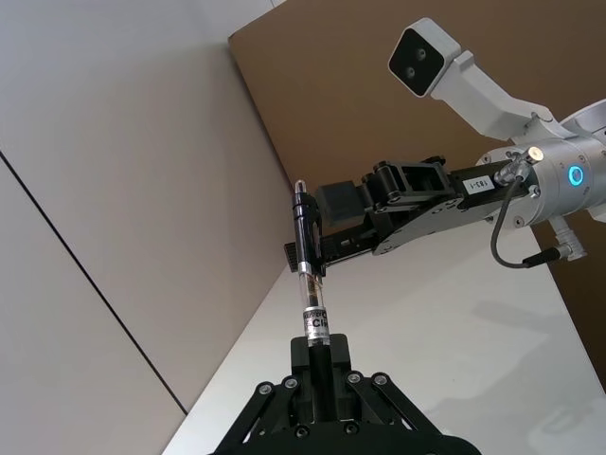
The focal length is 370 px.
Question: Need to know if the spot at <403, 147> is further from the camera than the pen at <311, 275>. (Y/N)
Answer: Y

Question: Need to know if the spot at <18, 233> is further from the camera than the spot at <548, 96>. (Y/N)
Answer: N

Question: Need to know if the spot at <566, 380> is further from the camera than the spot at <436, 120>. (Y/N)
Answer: N

